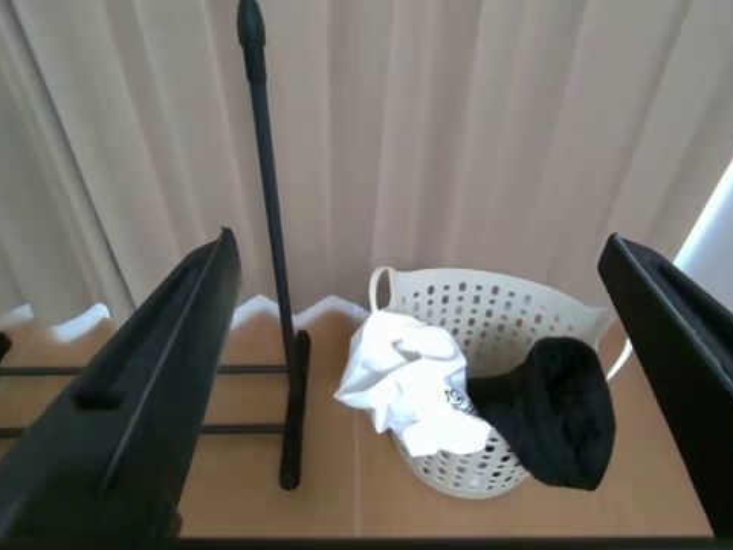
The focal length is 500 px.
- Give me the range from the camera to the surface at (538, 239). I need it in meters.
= 1.236
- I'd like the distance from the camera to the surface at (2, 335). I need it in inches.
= 50.4
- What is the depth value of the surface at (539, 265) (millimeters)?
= 1297
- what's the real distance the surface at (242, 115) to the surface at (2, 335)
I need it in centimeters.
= 85.5
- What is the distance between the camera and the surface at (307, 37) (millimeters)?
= 926
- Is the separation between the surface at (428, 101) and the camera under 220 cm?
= Yes
